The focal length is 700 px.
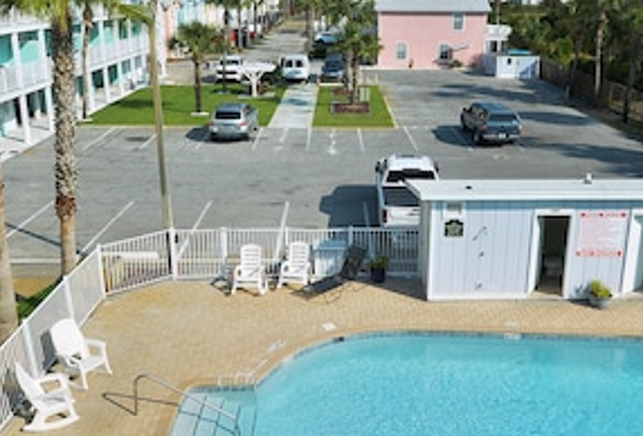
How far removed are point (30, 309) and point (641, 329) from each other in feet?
42.2

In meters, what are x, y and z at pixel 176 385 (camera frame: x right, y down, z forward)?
(-2.47, 2.86, 12.27)

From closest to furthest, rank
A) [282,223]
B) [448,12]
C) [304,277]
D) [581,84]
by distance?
[304,277], [282,223], [581,84], [448,12]

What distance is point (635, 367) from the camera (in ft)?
44.7

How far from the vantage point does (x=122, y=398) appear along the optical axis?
11.9 m

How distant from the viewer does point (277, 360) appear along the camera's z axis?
13.2 metres

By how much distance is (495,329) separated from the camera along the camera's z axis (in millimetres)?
14166

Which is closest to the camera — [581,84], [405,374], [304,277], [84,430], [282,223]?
[84,430]

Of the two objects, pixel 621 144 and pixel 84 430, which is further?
pixel 621 144

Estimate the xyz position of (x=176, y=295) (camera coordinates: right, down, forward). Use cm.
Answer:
(-321, 171, 1587)

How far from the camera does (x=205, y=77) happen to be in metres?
53.3

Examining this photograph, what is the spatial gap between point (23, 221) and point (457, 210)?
14.0 m

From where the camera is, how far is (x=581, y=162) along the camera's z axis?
2774 cm

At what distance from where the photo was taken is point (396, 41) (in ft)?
193

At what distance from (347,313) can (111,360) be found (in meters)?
4.80

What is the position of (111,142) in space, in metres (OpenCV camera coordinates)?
(-9.65, -3.54, 32.58)

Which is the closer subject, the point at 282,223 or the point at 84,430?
the point at 84,430

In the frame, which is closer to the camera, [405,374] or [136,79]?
[405,374]

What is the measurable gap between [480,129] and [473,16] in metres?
30.6

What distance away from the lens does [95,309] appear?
15222mm

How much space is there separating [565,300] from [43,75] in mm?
26691

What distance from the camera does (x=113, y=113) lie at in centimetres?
3965

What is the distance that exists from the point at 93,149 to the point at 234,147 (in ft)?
20.3
